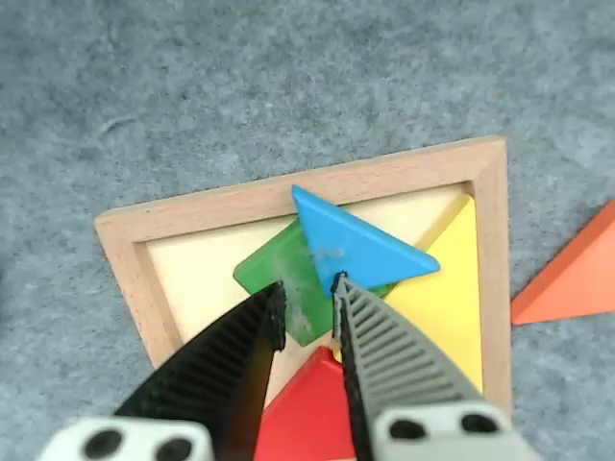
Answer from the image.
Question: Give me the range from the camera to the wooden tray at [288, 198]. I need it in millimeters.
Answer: 126 mm

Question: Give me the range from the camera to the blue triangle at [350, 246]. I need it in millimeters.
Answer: 120 mm

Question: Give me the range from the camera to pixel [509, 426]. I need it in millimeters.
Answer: 72 mm

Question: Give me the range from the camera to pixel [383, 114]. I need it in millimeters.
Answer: 125 mm

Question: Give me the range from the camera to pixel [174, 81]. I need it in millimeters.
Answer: 122 mm

